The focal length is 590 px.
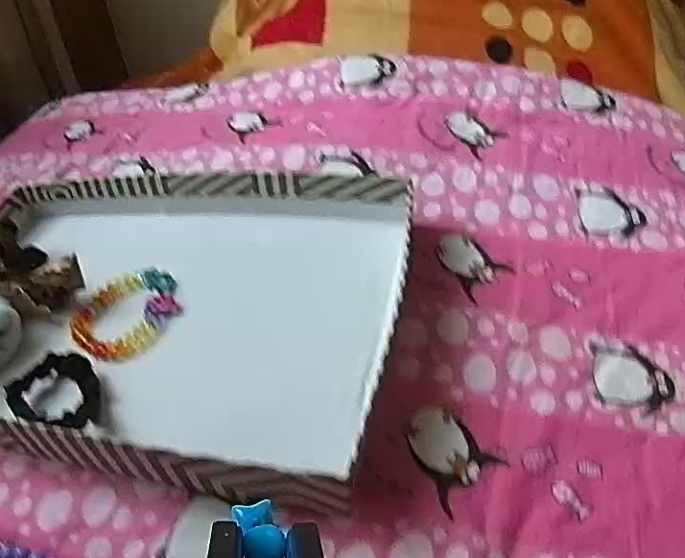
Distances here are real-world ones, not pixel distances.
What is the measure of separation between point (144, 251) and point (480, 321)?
236 mm

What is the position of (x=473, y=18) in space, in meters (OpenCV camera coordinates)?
(0.135, -0.260, 0.538)

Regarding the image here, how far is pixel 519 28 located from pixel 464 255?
0.29 meters

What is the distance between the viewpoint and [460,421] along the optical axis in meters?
0.29

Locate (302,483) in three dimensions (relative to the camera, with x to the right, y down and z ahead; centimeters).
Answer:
(-1.5, 8.3, 23.0)

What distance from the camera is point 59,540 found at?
9.46 inches

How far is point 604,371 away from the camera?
303mm

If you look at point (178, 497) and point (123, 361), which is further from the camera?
point (123, 361)

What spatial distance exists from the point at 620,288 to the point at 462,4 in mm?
344

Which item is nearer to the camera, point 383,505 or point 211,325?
point 383,505

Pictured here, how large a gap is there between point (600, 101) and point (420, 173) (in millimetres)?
188

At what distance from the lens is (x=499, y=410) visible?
28.8cm

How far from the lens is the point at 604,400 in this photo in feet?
0.94

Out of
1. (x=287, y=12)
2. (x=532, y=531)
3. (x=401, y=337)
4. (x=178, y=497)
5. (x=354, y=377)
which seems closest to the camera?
(x=532, y=531)

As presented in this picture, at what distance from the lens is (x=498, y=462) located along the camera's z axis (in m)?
0.27

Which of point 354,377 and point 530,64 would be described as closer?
point 354,377

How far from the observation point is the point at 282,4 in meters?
0.58

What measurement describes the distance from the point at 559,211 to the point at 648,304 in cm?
9.4

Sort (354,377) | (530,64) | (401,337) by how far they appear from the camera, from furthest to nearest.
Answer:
(530,64) → (401,337) → (354,377)

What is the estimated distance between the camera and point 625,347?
1.037 ft

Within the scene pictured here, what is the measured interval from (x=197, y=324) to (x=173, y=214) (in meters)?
0.13

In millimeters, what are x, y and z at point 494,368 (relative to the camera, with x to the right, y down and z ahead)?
(83, 46, 310)

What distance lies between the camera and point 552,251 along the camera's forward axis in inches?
14.76
